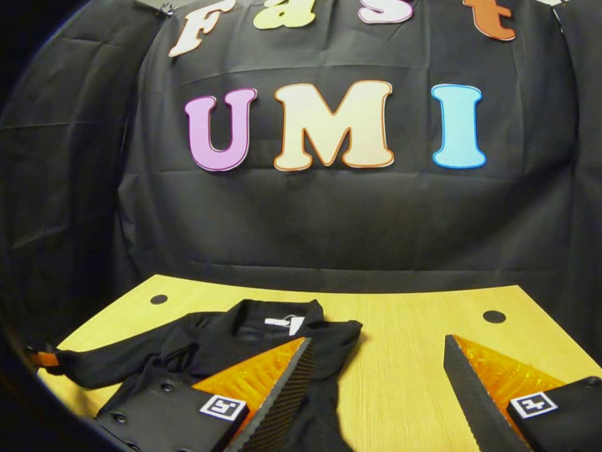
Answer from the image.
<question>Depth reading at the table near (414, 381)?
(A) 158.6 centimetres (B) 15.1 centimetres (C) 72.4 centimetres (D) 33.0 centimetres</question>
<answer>(D) 33.0 centimetres</answer>
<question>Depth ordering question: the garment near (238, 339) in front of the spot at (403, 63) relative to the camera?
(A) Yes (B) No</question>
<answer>(A) Yes</answer>
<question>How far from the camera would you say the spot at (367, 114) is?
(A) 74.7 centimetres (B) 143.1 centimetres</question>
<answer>(A) 74.7 centimetres</answer>
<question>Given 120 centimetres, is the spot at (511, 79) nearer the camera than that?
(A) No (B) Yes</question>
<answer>(B) Yes</answer>
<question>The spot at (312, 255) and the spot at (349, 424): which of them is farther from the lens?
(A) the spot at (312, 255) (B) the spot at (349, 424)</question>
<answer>(A) the spot at (312, 255)</answer>
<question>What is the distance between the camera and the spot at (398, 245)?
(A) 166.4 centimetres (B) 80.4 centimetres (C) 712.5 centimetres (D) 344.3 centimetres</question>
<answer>(B) 80.4 centimetres</answer>
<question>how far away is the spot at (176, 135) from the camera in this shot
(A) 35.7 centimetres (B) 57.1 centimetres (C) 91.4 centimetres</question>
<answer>(C) 91.4 centimetres</answer>
